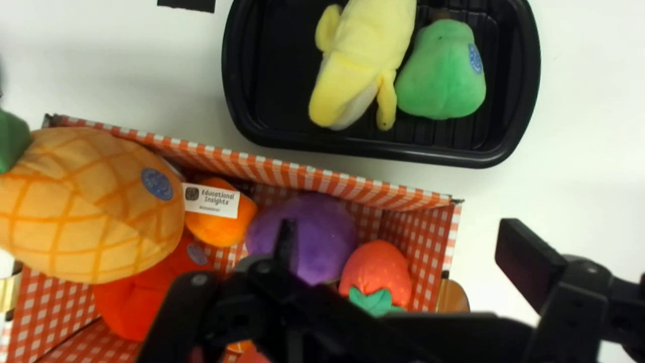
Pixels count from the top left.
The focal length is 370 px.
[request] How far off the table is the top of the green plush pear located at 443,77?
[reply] 64 mm
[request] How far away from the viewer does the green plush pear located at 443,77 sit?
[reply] 267 mm
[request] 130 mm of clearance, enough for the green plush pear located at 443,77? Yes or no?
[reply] yes
